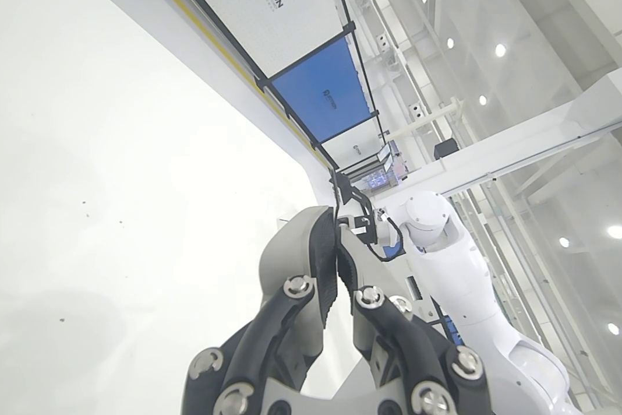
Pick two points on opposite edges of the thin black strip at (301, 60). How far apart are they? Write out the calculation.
Real size ≈ 89.7 cm
Edge pixels: (270, 82), (354, 24)
Apparent size = sqrt((354 - 270)^2 + (82 - 24)^2) = 102 px
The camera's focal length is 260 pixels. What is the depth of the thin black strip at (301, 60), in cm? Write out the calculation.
Depth = focal length * real size / apparent size = 260 * 89.7 / 102 = 228.6 cm
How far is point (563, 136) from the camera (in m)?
3.343
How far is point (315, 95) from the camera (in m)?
2.751
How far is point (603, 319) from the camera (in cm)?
414.7
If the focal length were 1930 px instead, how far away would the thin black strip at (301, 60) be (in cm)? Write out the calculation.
Depth = focal length * real size / apparent size = 1930 * 89.7 / 102 = 1697.3 cm
